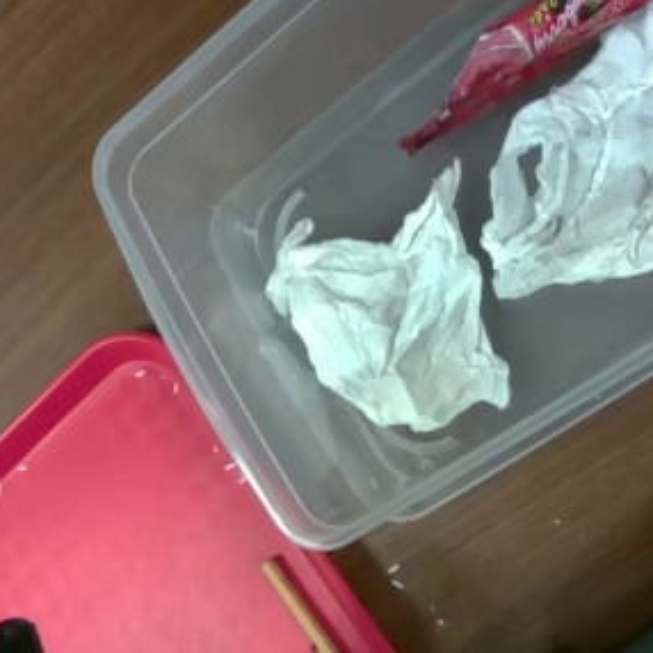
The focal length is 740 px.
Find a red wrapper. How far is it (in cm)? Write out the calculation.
Pixel: (526, 44)
Opposite edges: (502, 22), (540, 76)
Apparent size = sqrt((540 - 502)^2 + (76 - 22)^2) = 66 px
True size ≈ 2.9 cm
Distance from the camera = focal length * true size / apparent size = 740 * 2.9 / 66 = 32.5 cm
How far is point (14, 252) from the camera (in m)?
0.428
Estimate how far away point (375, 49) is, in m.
0.333
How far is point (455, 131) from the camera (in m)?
0.342
